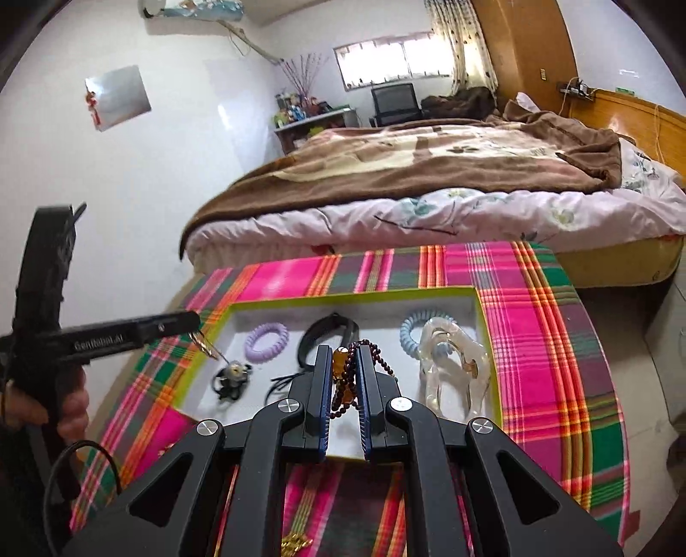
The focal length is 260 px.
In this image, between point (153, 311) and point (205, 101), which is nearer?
point (153, 311)

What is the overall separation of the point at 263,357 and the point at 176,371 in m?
0.141

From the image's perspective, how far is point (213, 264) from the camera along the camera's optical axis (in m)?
0.804

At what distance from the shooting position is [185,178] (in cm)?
137.6

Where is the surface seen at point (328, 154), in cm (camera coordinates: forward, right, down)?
(110.0, -5.6, -61.3)

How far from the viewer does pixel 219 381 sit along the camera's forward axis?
0.230 metres

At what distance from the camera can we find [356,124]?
2.315 meters

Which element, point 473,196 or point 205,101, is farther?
point 205,101

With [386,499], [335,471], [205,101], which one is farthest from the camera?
[205,101]

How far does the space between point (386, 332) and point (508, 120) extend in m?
1.976

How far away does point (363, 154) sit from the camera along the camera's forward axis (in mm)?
975

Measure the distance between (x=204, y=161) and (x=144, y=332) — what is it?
1.838 m

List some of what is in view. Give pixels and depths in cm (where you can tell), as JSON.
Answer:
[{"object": "brown blanket", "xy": [429, 172], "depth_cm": 72.1}, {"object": "amber bead", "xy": [343, 377], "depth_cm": 12.7}, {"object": "black band", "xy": [330, 330]}, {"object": "blue coil hair tie", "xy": [412, 332]}, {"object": "purple coil hair tie", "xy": [266, 342]}]

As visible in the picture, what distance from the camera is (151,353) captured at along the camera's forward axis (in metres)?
0.324

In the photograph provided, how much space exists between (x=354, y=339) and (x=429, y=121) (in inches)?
72.09

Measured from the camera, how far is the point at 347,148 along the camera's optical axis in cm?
113.2

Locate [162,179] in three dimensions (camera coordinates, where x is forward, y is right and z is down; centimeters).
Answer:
(121.0, -106.5, -64.7)

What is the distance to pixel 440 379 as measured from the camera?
0.645ft
